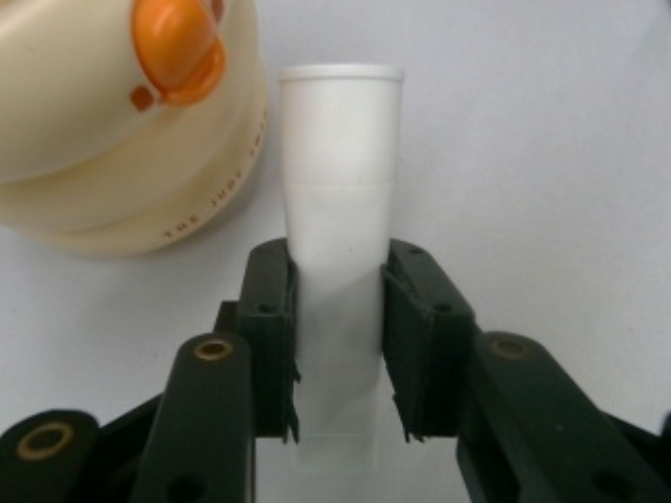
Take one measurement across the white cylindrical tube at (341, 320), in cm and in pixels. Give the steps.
Actual span ≈ 8.1 cm
Edges: (341, 66), (341, 470)
Span in pixels = 470 - 66 = 404 px
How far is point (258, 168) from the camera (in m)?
0.167
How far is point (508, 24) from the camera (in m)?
0.178
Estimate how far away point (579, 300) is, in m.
0.152
